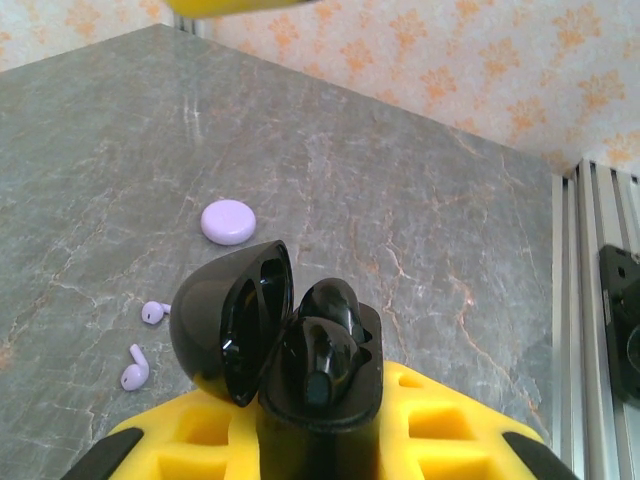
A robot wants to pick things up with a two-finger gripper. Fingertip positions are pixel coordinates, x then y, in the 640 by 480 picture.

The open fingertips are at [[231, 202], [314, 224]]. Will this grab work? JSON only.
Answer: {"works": false, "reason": "misses"}

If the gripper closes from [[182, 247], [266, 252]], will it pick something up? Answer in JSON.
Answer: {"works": false, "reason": "slips"}

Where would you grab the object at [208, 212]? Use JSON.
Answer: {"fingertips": [[189, 227], [265, 228]]}

